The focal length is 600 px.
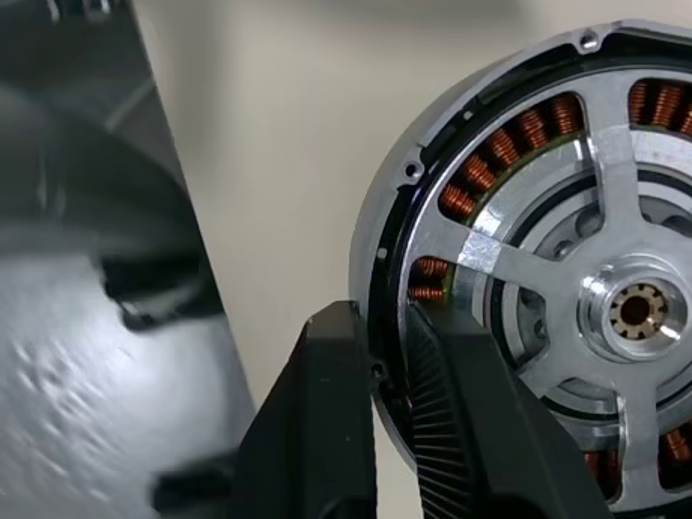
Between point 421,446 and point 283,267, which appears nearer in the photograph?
point 421,446

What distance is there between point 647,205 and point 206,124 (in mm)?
105

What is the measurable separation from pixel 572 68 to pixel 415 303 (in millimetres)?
43

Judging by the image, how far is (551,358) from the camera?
0.092m

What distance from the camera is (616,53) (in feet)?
0.307

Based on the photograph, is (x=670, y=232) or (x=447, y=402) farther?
(x=670, y=232)

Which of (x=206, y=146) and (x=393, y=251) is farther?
(x=206, y=146)

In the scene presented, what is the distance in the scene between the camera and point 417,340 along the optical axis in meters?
0.081

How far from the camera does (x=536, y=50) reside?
0.091m

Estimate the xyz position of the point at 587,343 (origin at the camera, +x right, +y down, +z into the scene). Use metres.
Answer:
(0.036, 0.013, 0.091)

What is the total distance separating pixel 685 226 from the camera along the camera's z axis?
9.6 cm

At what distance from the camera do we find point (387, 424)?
96 millimetres

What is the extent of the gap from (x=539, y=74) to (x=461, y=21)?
0.236 ft

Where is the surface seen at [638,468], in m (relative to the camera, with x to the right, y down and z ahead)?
(0.045, 0.033, 0.095)

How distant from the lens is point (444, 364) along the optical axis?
7.3 cm

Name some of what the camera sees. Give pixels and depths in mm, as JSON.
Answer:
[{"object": "spoked rotor", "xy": [620, 316], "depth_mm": 90}, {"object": "motor housing", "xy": [470, 187], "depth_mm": 94}]

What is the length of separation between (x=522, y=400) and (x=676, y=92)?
56 millimetres

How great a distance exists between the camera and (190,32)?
15.4 centimetres
